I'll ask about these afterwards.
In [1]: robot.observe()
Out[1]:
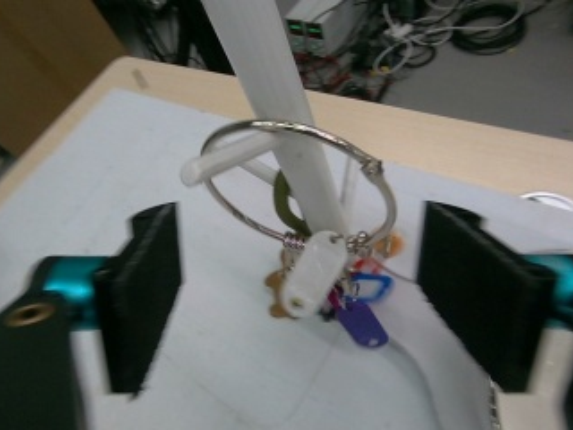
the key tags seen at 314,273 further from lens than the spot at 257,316 nope
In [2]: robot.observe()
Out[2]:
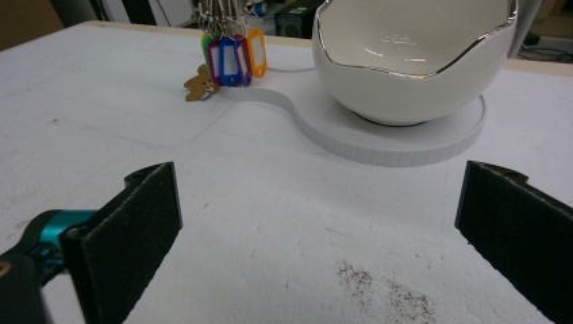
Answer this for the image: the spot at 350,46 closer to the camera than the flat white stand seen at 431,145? nope
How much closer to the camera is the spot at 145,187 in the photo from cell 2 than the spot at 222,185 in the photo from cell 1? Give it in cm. 32.5 centimeters
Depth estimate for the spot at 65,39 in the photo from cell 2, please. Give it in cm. approx. 50.9 centimeters
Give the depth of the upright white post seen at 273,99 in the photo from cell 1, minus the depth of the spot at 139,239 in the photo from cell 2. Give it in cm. 6.1 centimeters
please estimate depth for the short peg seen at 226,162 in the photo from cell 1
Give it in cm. approx. 11.9 centimeters
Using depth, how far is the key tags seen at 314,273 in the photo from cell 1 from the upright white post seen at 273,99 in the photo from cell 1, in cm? approx. 8.6 centimeters
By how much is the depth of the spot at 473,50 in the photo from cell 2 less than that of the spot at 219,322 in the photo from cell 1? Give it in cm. 15.2 centimeters
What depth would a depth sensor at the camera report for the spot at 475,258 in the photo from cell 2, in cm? approx. 16.2 centimeters
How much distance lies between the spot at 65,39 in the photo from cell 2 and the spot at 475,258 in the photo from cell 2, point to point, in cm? approx. 65.8 centimeters
